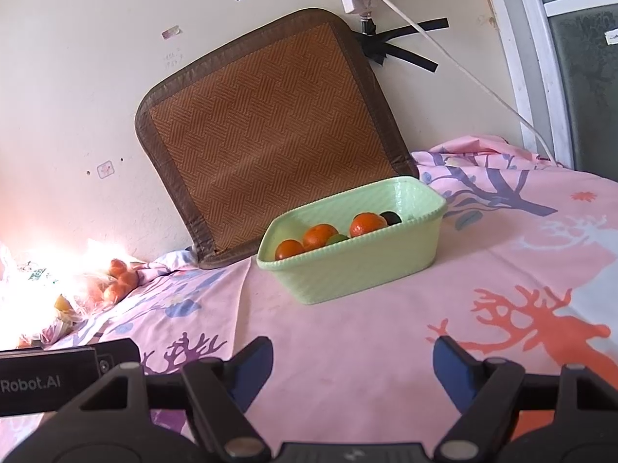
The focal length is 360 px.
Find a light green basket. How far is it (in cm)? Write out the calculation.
Location: (382, 256)
Edges: (264, 269), (445, 211)
Size in the image = sqrt((445 - 264)**2 + (269 - 211)**2) = 190 px
True size ~ 15.5 cm
Distance = focal length * true size / size in the image = 360 * 15.5 / 190 = 29.4 cm
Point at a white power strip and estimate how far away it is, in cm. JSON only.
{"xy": [363, 3], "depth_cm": 46.4}
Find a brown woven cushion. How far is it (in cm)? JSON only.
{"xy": [277, 122], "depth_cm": 53.5}
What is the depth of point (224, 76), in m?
0.49
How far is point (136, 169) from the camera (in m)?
0.54
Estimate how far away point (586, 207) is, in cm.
32.2
